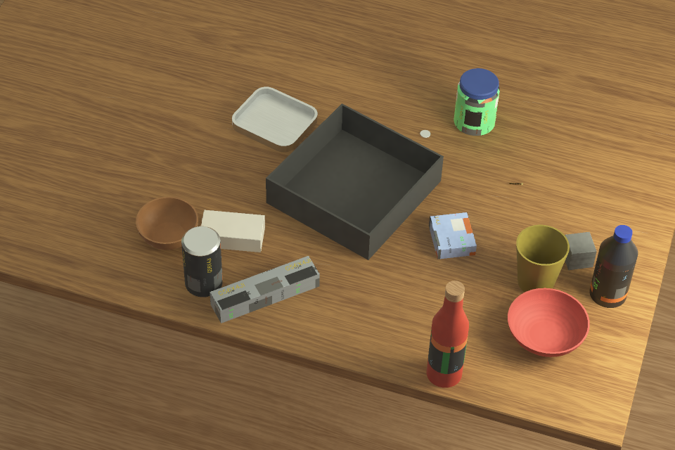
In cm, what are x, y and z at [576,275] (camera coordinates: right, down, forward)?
(42.4, 9.1, 274.7)

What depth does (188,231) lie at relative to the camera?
2634 millimetres

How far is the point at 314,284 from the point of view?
106.56 inches

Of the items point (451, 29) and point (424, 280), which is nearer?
point (424, 280)

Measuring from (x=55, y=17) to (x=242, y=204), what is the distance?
64.5 cm

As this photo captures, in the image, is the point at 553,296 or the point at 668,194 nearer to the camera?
the point at 553,296

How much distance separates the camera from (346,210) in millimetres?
2832

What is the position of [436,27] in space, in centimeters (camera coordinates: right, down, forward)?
(20.2, -40.4, 316.4)

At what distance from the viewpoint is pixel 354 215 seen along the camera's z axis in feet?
9.27

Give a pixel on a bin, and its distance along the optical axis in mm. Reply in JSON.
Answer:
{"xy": [354, 181], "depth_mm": 2879}

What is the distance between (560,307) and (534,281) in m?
0.06

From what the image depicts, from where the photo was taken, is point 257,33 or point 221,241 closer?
point 221,241

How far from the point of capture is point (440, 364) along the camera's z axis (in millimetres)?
2538

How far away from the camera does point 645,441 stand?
351.9 centimetres

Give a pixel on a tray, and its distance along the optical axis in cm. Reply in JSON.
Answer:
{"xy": [274, 119], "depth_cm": 298.0}

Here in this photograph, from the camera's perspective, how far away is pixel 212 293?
265.6 cm

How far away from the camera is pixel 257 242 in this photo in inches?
108.10

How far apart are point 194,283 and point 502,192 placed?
61.3cm

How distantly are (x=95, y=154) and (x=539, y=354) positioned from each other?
3.040 feet
